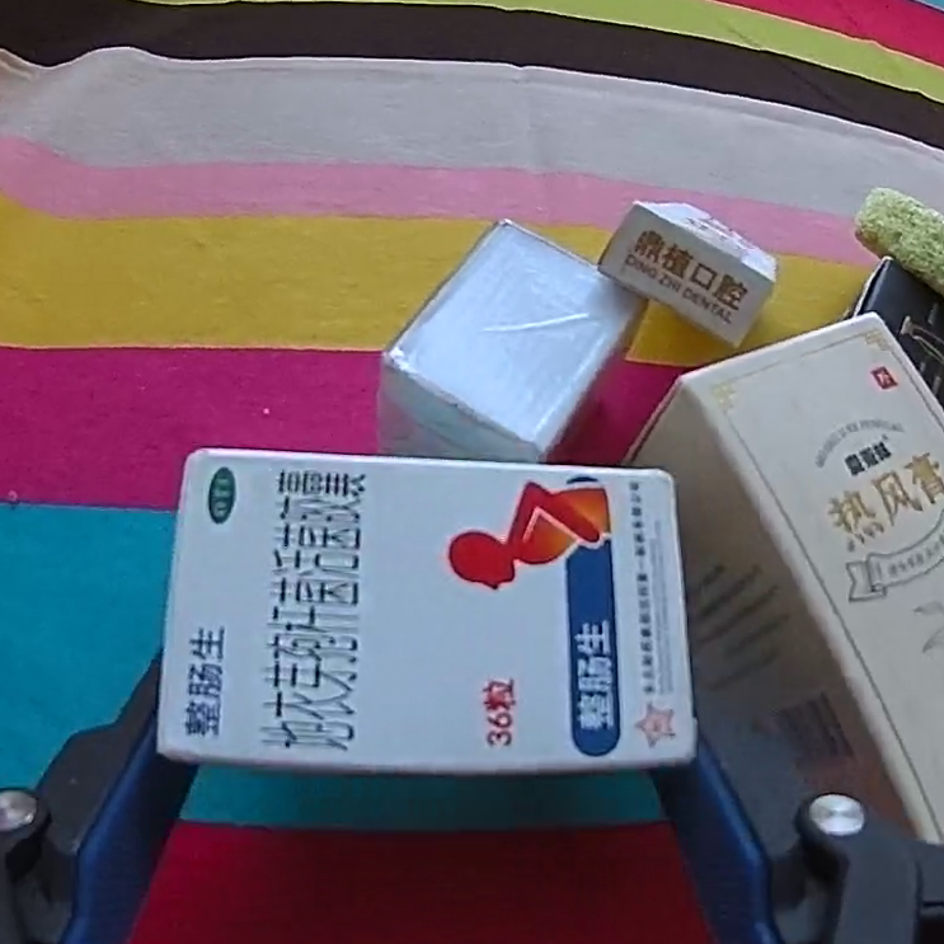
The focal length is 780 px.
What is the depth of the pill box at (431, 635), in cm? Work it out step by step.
Physical span ≈ 4.0 cm
Edges: (425, 775), (439, 459)
Span in pixels = √((439 − 425)² + (775 − 459)²) = 316 px
Depth = focal length × physical span / span in pixels = 780 × 4.0 / 316 = 9.9 cm
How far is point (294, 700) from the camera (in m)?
0.087
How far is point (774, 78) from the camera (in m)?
0.262
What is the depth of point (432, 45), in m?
0.249
